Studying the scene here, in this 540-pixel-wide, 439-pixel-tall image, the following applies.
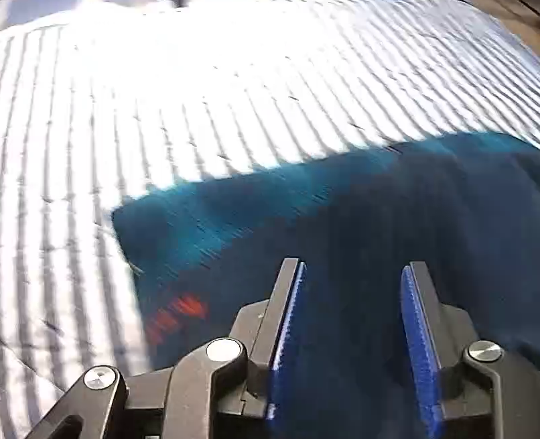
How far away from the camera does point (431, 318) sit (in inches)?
3.50

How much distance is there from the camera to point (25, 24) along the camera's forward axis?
1.428 ft

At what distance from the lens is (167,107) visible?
14.27 inches

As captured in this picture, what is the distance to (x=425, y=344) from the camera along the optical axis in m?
0.082

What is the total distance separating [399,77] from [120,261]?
1.141ft

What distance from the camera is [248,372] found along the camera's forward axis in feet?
0.265

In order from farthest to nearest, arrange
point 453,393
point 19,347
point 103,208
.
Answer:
1. point 103,208
2. point 19,347
3. point 453,393

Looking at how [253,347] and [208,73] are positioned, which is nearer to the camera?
[253,347]

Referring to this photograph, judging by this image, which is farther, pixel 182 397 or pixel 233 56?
pixel 233 56

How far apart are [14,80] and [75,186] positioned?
0.180 m

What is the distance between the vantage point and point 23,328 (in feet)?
0.754

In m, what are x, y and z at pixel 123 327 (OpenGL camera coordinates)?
(-0.093, -0.068, -0.242)

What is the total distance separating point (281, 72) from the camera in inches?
16.01

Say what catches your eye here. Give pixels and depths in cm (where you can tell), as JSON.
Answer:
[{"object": "striped bedspread", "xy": [15, 161], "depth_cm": 30.9}, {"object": "navy-and-teal fleece jacket", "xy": [417, 228]}]

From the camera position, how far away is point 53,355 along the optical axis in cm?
22.4

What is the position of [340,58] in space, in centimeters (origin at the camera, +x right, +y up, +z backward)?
(7.5, 17.9, -43.3)

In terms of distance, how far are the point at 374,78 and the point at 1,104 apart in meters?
0.399

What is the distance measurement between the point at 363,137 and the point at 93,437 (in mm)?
342
